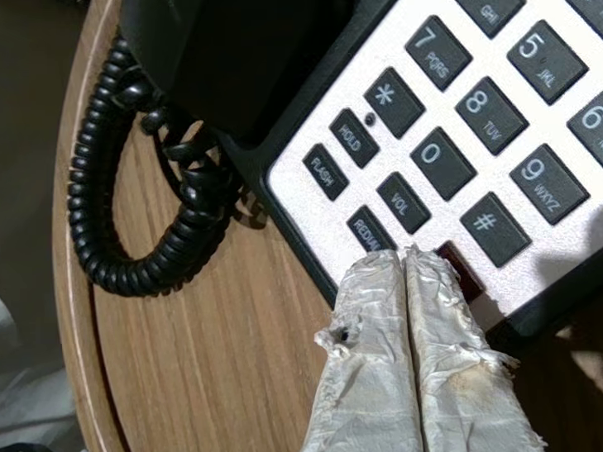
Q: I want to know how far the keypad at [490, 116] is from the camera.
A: Close to 12 cm.
